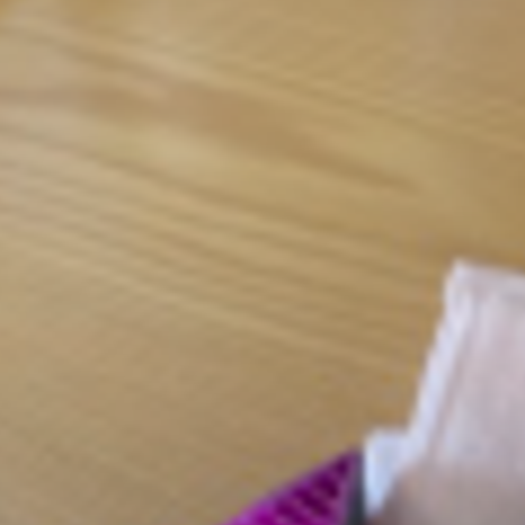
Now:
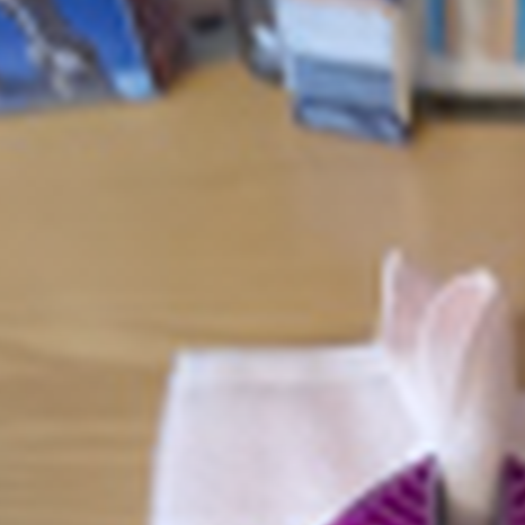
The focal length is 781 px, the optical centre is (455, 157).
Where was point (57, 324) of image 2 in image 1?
out of view
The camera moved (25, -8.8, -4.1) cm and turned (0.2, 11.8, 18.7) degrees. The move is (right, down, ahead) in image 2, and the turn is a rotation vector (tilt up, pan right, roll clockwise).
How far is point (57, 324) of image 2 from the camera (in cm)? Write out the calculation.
Match in image 1: out of view, so can't triangulate
Depth ≈ 34.2 cm
